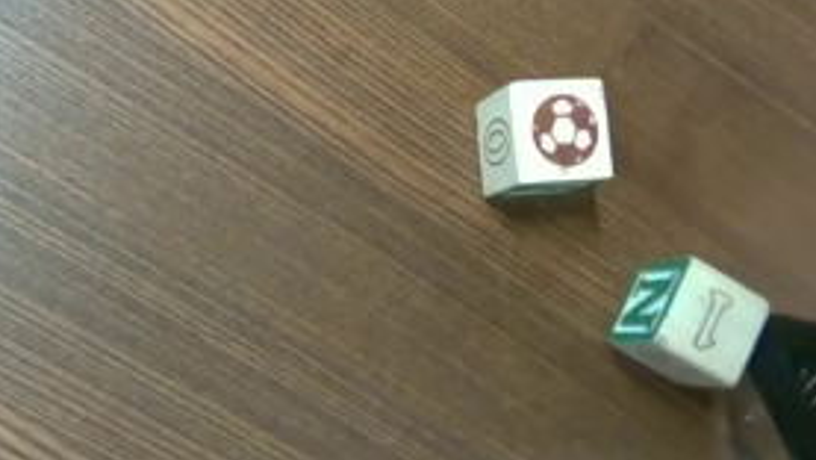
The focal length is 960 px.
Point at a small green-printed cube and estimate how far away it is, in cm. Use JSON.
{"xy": [690, 325], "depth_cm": 28.0}
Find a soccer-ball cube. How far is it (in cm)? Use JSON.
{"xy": [546, 148], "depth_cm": 27.7}
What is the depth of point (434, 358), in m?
0.298
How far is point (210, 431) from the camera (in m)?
0.285
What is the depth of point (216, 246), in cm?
28.9
